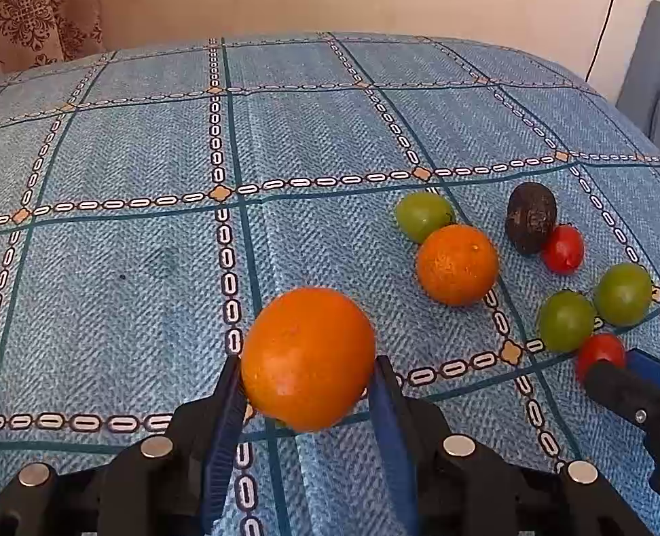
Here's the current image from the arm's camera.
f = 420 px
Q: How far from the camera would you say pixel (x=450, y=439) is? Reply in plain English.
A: The estimated depth of pixel (x=450, y=439) from the camera is 7.7 cm.
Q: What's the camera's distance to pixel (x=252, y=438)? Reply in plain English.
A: Pixel (x=252, y=438) has a depth from the camera of 14.8 cm.
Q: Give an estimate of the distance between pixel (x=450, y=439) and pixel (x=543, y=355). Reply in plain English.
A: The actual distance between pixel (x=450, y=439) and pixel (x=543, y=355) is close to 13.5 cm.
